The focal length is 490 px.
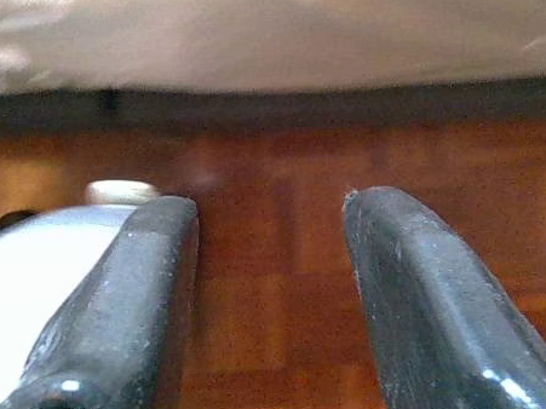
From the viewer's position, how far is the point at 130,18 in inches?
10.85

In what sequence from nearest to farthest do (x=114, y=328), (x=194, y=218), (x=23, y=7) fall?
(x=114, y=328) → (x=194, y=218) → (x=23, y=7)

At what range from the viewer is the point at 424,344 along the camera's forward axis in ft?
0.209

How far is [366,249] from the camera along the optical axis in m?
0.090

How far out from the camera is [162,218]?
79mm

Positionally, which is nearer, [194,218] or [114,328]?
[114,328]

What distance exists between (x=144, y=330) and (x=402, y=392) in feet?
0.132

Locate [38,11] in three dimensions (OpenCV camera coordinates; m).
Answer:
(-0.133, -0.109, 0.263)

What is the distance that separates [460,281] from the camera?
64 millimetres

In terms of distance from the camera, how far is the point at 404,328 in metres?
0.070

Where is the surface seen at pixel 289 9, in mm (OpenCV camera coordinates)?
(9, -111, 270)

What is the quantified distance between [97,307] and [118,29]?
0.262 m

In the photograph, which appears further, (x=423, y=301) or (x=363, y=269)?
(x=363, y=269)

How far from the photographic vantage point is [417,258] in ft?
0.224

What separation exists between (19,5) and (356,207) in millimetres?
252

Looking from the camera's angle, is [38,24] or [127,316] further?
[38,24]

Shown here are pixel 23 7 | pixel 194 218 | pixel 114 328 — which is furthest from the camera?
pixel 23 7

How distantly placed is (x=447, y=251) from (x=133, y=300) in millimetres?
43

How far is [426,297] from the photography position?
2.50 inches

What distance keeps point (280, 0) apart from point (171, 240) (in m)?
0.228

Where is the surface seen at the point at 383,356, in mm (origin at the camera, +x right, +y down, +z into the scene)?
(18, 26, 84)

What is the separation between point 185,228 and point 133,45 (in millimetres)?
246

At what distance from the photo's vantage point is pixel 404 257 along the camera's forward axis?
0.071 m
